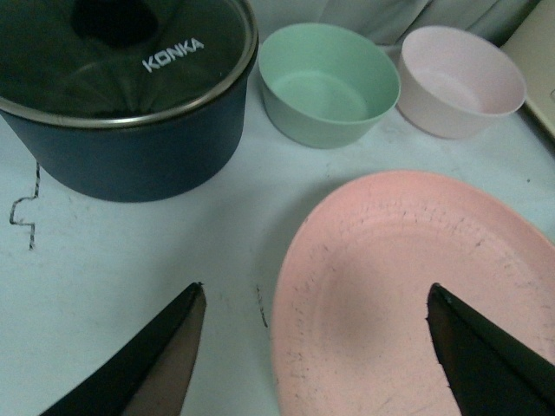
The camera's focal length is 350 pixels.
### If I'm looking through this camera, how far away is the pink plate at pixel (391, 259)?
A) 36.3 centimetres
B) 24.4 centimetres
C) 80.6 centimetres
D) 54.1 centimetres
B

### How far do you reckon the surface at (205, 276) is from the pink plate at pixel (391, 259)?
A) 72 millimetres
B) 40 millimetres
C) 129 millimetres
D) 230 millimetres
C

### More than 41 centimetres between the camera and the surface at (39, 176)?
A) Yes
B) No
B

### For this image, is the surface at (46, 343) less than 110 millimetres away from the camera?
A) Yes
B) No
B

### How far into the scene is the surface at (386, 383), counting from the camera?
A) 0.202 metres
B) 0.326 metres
A

